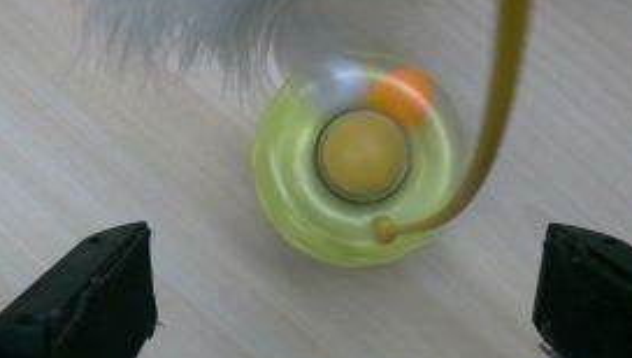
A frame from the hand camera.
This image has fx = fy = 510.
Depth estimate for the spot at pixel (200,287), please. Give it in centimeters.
In camera coordinates, the spot at pixel (200,287) has a depth of 24 centimeters.
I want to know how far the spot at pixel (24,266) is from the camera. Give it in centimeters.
The depth of the spot at pixel (24,266) is 24 centimeters.
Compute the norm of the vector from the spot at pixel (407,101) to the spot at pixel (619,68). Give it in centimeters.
The distance separating the spot at pixel (407,101) and the spot at pixel (619,68) is roughly 14 centimeters.
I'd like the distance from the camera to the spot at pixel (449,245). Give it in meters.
From the lens, the spot at pixel (449,245) is about 0.25 meters away.
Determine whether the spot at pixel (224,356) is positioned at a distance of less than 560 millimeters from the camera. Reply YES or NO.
YES
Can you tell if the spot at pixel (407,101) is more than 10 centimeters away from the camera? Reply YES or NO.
YES
